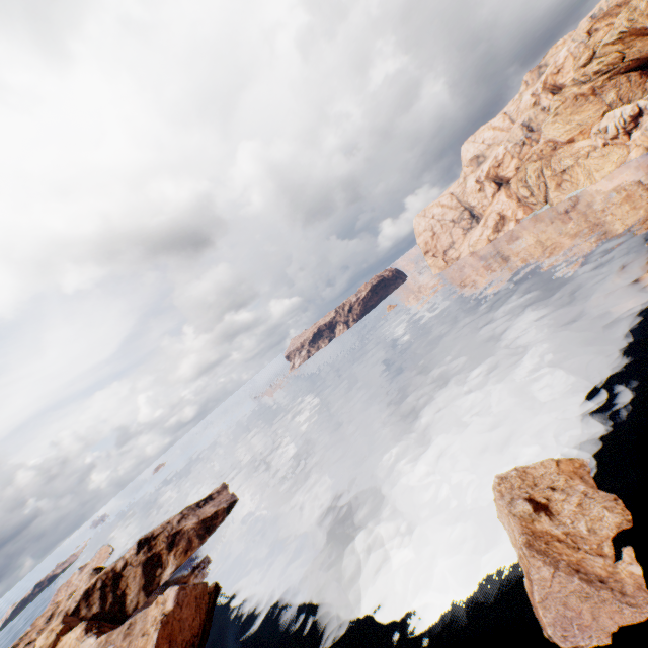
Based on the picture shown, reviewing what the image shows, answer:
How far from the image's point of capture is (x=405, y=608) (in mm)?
28391

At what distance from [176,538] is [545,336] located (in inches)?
3342

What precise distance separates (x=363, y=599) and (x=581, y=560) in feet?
66.0

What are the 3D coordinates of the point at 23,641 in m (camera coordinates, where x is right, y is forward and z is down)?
(-64.11, 69.19, 67.78)

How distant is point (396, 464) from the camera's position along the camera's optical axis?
47.2 metres

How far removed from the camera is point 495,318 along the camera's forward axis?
65938 mm

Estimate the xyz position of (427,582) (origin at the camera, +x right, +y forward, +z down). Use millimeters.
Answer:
(9264, 28922, 23092)

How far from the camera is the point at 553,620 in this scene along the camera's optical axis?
66.6ft

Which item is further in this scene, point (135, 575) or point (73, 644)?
point (135, 575)

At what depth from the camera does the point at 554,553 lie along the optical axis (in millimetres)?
22797

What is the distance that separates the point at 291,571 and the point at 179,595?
1513cm

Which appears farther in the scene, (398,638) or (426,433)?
(426,433)

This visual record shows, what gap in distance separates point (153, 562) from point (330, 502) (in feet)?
163

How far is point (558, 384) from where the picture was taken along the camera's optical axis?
38344mm

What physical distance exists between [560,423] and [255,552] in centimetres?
4944

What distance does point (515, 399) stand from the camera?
4125 cm

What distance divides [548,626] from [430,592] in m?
10.1

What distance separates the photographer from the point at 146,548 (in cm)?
7225

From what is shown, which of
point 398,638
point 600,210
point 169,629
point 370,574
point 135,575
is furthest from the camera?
point 600,210

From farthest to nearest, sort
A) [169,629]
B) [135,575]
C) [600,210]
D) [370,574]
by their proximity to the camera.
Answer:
1. [600,210]
2. [135,575]
3. [169,629]
4. [370,574]

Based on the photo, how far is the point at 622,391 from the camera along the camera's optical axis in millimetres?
31656

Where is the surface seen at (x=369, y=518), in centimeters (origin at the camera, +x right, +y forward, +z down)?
(575, 4138, 2489)

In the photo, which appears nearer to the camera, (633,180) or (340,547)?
(340,547)
